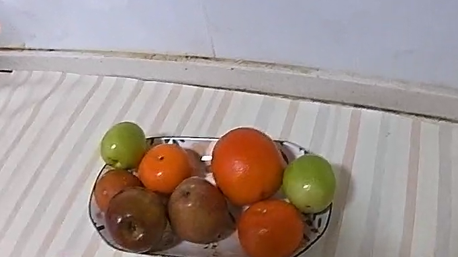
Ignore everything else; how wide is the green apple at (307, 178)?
5.2 centimetres
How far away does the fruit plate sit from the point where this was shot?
42.6 centimetres
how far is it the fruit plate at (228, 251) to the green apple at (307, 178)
11.2 centimetres
